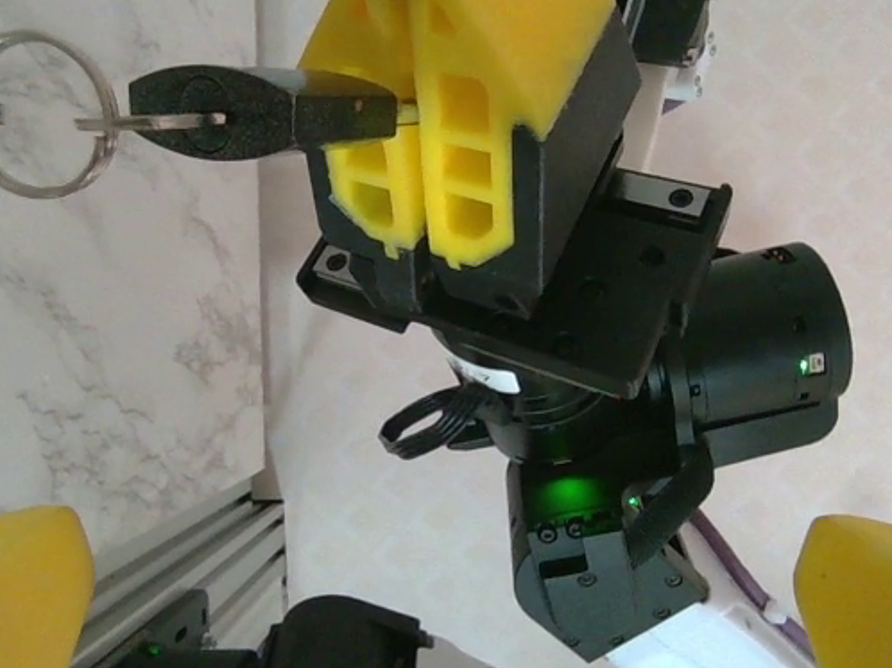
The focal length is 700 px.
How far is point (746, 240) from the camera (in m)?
0.666
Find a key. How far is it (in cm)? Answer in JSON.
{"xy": [251, 106], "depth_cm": 9.6}
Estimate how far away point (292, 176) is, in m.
0.679
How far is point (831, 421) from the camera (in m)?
0.239
